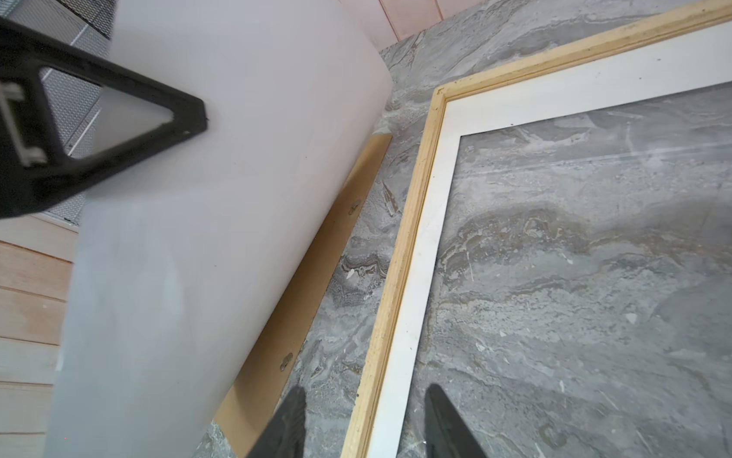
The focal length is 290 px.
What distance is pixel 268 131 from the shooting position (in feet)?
0.613

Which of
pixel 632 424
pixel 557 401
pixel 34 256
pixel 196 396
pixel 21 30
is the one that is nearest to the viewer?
pixel 21 30

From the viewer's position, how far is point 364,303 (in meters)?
0.305

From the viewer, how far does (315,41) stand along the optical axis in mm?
201

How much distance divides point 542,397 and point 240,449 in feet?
1.018

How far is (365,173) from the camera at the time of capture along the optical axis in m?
0.388

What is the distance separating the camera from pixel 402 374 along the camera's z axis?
0.811 feet

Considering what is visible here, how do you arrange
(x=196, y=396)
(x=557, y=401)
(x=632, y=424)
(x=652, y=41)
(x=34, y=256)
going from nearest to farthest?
(x=632, y=424) < (x=557, y=401) < (x=196, y=396) < (x=652, y=41) < (x=34, y=256)

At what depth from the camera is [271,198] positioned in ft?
0.661

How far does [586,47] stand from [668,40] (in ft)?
0.172

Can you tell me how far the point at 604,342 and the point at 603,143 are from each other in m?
0.145

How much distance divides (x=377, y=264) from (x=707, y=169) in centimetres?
25.4

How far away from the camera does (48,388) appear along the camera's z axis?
0.522 m

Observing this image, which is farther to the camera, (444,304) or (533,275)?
(444,304)

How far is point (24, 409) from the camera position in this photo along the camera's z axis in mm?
498

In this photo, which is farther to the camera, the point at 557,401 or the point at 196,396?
the point at 196,396

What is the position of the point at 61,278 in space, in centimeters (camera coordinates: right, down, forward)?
(-57.3, 8.9, 53.7)

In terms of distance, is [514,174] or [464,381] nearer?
[464,381]

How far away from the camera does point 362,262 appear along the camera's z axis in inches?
13.03

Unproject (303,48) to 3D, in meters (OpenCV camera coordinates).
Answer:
(-0.042, -0.112, 0.195)

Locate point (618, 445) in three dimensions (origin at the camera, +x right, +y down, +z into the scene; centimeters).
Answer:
(14.2, 11.4, 16.2)

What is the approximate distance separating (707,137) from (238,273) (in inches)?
12.91

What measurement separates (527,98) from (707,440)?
262mm
